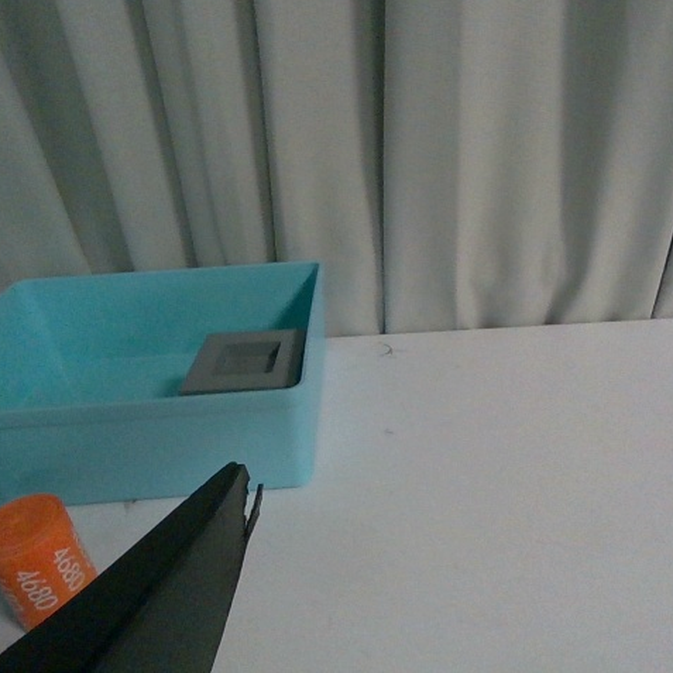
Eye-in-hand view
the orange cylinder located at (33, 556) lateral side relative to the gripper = Left.
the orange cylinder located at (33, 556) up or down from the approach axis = Down.
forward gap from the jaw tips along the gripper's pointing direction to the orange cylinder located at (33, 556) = 13.9 cm.
